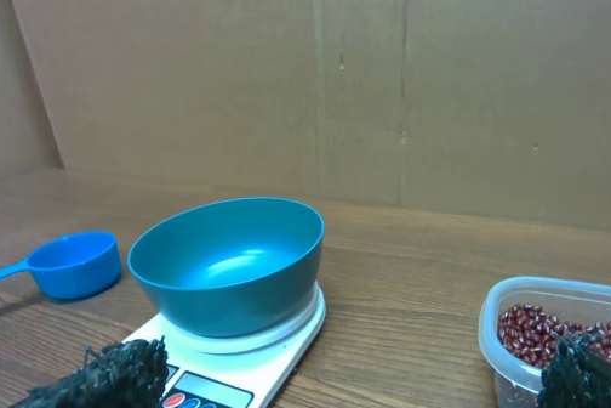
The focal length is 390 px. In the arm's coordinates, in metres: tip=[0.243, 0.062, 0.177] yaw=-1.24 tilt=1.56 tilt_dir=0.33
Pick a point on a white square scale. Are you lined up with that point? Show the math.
White square scale: at (227, 377)
Spot straight below the gripper: below the picture
Error right in the picture: about -0.109 m
Error up in the picture: about 0.152 m
Picture right, in the arm's axes = (cos(yaw), sin(yaw)) = (cos(-1.24), sin(-1.24)) = (0.325, -0.946)
Picture up, in the arm's axes = (-sin(yaw), cos(yaw)) = (0.946, 0.325)
Move = error right * picture right + error up * picture up = -0.109 * (0.325, -0.946) + 0.152 * (0.946, 0.325) = (0.108, 0.153) m
Goal = tip + move = (0.243, 0.062) + (0.108, 0.153) = (0.351, 0.215) m
Length of the move = sqrt(0.108^2 + 0.153^2) = 0.187 m
Lined up (within 0.02 m)? 0.187 >= 0.02, so no
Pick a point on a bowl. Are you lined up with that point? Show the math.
Bowl: at (224, 261)
Spot straight below the gripper: below the picture
Error right in the picture: about -0.151 m
Error up in the picture: about 0.288 m
Picture right, in the arm's axes = (cos(yaw), sin(yaw)) = (cos(-1.24), sin(-1.24)) = (0.325, -0.946)
Picture up, in the arm's axes = (-sin(yaw), cos(yaw)) = (0.946, 0.325)
Move = error right * picture right + error up * picture up = -0.151 * (0.325, -0.946) + 0.288 * (0.946, 0.325) = (0.223, 0.236) m
Goal = tip + move = (0.243, 0.062) + (0.223, 0.236) = (0.466, 0.298) m
Length of the move = sqrt(0.223^2 + 0.236^2) = 0.325 m
Lined up (within 0.02 m)? 0.325 >= 0.02, so no
